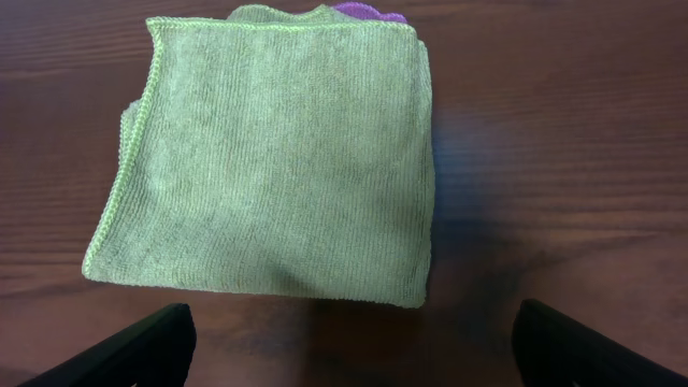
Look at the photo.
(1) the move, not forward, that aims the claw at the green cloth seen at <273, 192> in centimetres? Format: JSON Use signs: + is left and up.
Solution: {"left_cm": 3.2, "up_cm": 0.4}
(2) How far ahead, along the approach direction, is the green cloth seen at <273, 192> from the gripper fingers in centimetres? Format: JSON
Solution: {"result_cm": 7.0}
